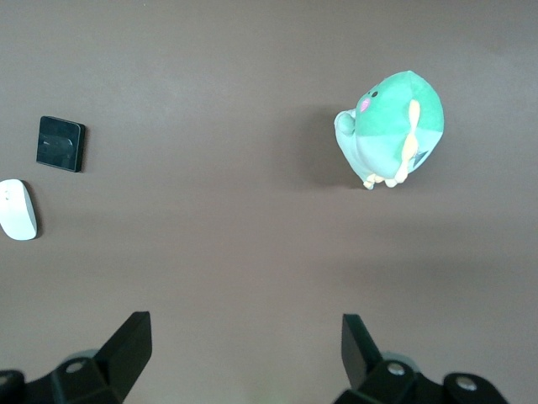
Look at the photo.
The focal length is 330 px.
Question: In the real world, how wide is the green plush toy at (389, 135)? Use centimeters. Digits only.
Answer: 10.8

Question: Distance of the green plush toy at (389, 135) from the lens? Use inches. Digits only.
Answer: 14.7

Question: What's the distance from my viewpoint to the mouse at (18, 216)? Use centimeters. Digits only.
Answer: 57.7

